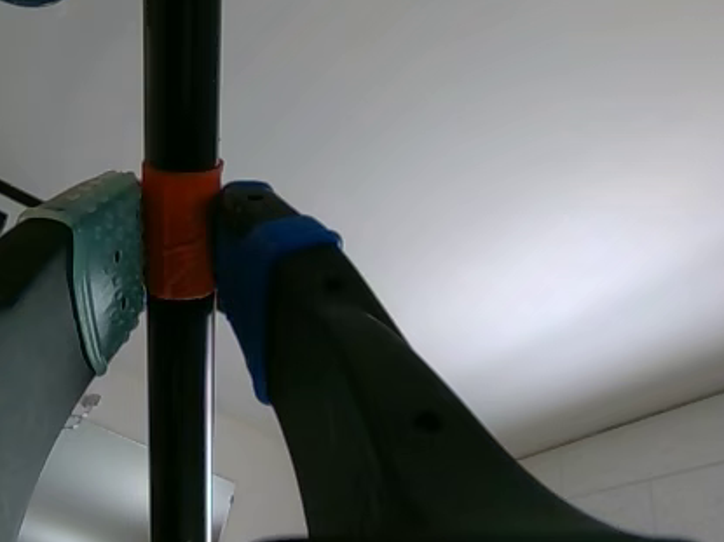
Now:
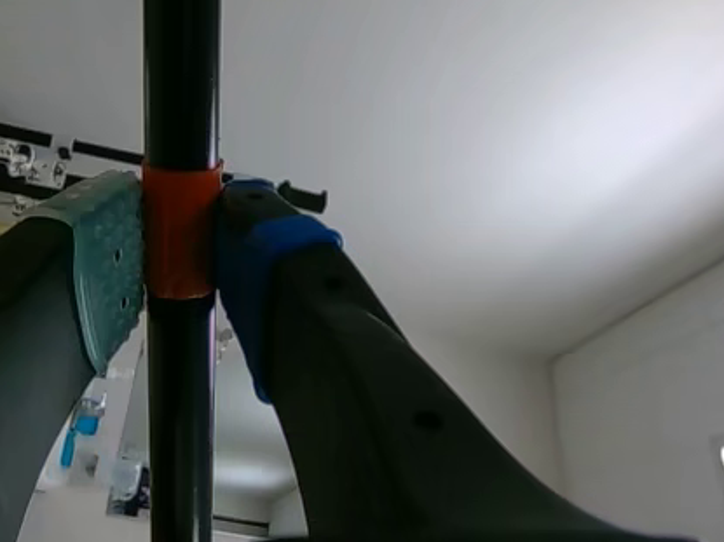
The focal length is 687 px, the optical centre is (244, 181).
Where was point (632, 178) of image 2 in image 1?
[524, 342]
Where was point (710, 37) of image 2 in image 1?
[623, 232]
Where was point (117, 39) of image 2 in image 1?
[65, 80]
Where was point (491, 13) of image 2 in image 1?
[434, 156]
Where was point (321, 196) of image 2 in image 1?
hidden
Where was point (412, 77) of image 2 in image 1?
[345, 196]
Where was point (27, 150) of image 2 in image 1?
out of view
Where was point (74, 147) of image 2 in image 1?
out of view
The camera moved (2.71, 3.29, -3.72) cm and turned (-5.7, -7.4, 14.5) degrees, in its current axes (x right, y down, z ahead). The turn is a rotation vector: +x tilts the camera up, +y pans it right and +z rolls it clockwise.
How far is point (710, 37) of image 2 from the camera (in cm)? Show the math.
Same point in image 1: (623, 232)
Lens distortion: too large to triangulate
Depth by eye ≈ 127.1 cm
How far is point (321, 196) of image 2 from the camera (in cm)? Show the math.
Same point in image 1: hidden, so can't triangulate
Depth by eye ≈ 108.7 cm
